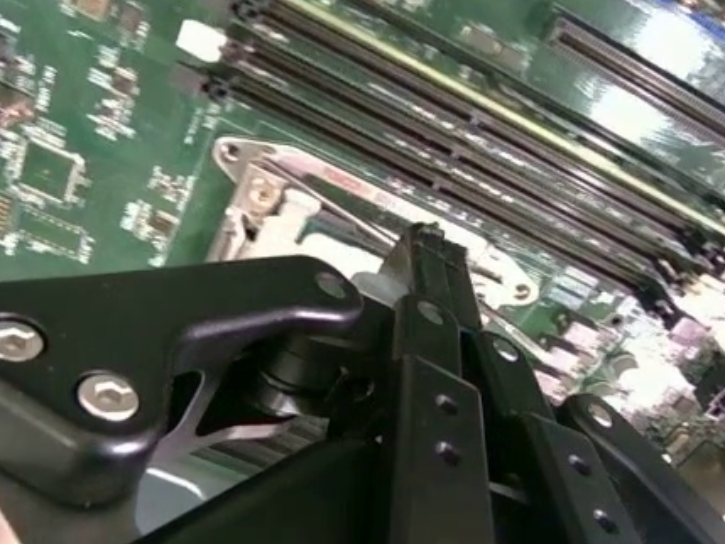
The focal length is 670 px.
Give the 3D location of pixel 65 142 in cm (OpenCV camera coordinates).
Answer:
(-8.2, -3.6, 18.8)

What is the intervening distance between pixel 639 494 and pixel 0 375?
0.091 metres

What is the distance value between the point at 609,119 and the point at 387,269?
0.072 meters

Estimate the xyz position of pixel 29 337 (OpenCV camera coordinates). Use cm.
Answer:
(-3.7, 0.7, 7.4)

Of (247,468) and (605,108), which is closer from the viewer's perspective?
(605,108)

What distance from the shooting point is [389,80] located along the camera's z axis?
0.565ft

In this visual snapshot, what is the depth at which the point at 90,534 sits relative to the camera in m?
0.069

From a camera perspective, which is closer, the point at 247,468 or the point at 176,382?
the point at 176,382

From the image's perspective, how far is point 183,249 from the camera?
20.2 cm

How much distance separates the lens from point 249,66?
171 millimetres

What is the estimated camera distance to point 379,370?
106 mm

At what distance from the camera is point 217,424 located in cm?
10.2

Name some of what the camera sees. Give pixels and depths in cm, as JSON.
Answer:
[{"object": "socket", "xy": [279, 184], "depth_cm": 18.6}]

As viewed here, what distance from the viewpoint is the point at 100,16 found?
0.170 meters

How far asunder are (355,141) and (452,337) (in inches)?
3.15

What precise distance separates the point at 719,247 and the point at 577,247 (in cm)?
3.7

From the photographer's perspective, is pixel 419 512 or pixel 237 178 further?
pixel 237 178

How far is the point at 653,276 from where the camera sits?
0.638 feet
